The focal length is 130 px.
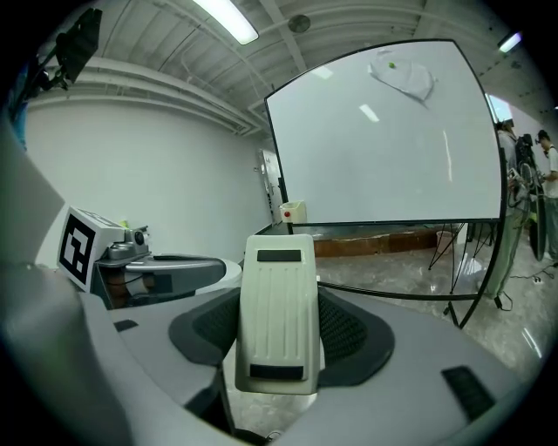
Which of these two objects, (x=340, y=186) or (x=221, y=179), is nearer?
(x=340, y=186)

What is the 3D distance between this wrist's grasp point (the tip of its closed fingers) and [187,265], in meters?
0.088

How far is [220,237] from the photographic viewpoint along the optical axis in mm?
2056

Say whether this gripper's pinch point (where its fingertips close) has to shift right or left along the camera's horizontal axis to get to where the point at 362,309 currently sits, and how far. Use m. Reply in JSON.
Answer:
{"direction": "right", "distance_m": 0.050}

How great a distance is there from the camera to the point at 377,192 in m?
0.523

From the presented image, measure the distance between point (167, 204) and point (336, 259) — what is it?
2.435 m

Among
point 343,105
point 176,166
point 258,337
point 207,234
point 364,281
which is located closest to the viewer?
point 258,337

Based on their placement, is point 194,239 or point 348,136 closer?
point 348,136

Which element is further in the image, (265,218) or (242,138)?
(265,218)

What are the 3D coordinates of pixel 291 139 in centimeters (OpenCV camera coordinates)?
(7.0, -49.1, 70.5)

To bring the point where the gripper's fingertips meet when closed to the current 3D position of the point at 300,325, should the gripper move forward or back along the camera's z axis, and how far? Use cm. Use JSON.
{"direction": "back", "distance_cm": 3.3}

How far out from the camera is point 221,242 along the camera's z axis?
2086 mm

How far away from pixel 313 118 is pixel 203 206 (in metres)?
1.830

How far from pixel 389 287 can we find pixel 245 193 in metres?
2.759

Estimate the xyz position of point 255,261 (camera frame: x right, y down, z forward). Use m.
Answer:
(-0.017, 0.028, 0.090)

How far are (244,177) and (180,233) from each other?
1712mm

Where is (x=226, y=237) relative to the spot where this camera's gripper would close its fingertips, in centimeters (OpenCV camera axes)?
(-91.6, 20.2, 206.9)

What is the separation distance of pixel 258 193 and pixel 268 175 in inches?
25.84

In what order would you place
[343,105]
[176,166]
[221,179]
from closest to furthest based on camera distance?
[343,105], [176,166], [221,179]

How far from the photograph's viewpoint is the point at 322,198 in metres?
0.705

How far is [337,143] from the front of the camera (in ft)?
1.852

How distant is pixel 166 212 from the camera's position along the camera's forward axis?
1324 millimetres

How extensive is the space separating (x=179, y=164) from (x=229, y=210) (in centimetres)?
110.9

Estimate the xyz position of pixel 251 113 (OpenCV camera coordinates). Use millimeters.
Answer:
(-525, -2029, 2018)

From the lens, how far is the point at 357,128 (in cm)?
48.6

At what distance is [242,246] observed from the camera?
2.526 meters

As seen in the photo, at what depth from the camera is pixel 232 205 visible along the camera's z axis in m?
2.339
